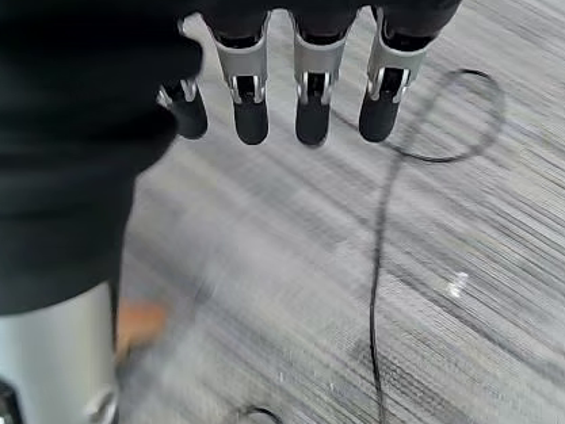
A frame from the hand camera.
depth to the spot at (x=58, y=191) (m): 0.065
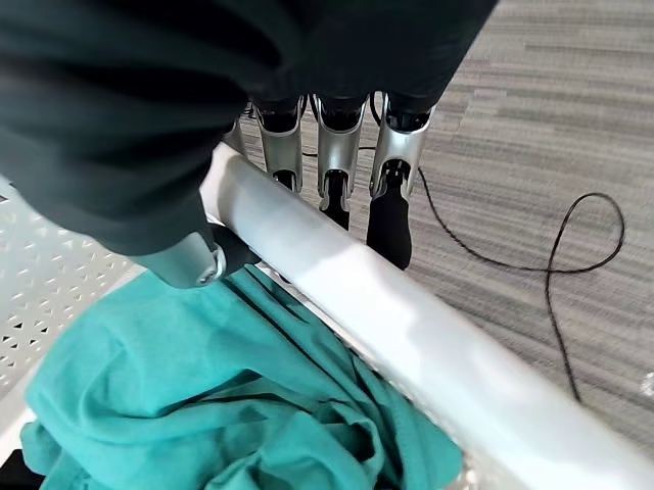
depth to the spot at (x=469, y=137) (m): 0.821
